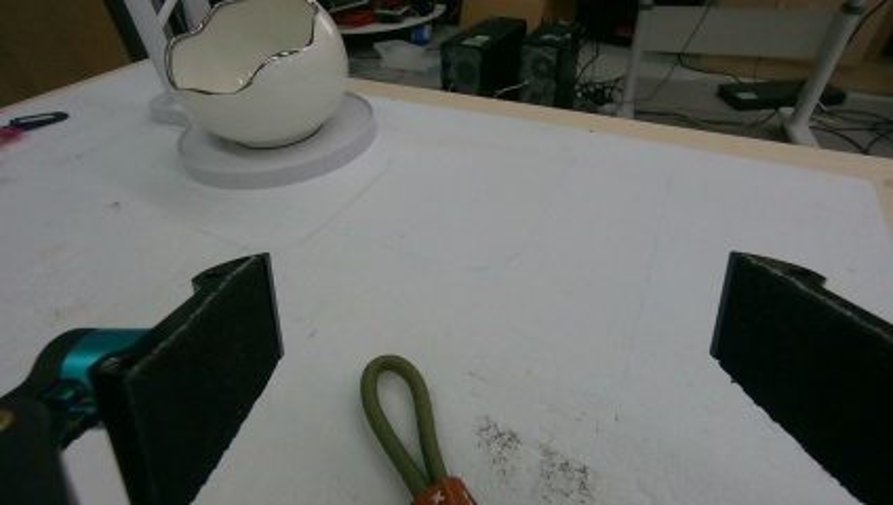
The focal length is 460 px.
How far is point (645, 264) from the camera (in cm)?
26.5
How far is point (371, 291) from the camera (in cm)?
25.9
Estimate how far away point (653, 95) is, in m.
1.98
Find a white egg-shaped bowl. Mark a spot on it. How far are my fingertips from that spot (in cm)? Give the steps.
Where the fingertips would meet: pixel (482, 278), depth ~ 11.2 cm
White egg-shaped bowl: pixel (243, 57), depth ~ 39.5 cm
Ahead = object depth - fingertip depth = 39.5 - 11.2 = 28.3 cm
Right of the fingertips ~ -18.5 cm
Down from the fingertips ~ -17.5 cm
Distance = sqrt(ahead**2 + right**2 + down**2) = sqrt(28.3**2 + (-18.5)**2 + (-17.5)**2) = 38.1 cm
